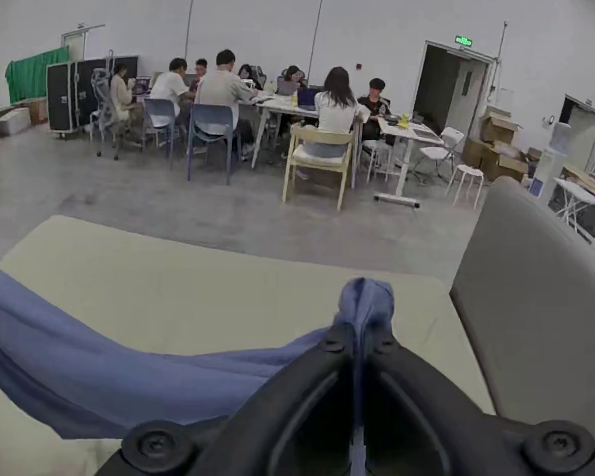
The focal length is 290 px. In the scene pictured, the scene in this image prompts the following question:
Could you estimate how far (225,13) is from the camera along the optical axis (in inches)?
170.22

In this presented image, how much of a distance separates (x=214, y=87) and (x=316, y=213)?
156.6cm

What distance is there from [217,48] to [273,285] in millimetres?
5518

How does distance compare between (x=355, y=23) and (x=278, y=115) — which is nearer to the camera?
(x=278, y=115)

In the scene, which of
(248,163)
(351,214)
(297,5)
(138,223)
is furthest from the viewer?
(297,5)

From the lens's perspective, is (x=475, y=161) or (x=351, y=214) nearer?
(x=351, y=214)

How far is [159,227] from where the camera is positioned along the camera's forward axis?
7.063ft

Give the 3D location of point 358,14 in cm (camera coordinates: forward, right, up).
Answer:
(407.0, 91.1, 404.7)

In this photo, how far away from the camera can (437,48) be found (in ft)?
15.246

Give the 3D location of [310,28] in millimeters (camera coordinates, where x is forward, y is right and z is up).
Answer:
(4337, 65, 3811)

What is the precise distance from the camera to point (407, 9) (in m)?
3.849

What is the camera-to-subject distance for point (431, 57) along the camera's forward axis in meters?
4.856

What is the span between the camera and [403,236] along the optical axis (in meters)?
2.341

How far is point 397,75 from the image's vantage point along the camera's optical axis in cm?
459.5

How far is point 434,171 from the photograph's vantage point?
4.043 meters

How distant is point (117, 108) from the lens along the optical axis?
3031mm

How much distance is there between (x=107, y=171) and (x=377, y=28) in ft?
16.168

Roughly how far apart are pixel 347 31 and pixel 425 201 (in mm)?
3656

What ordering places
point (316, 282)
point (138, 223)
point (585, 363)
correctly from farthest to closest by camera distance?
point (138, 223)
point (316, 282)
point (585, 363)

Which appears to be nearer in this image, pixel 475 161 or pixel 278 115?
pixel 278 115

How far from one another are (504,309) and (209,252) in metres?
1.075

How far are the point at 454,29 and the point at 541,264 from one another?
573.4cm

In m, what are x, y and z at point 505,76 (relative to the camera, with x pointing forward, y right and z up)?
(4.132, 4.152, 3.311)
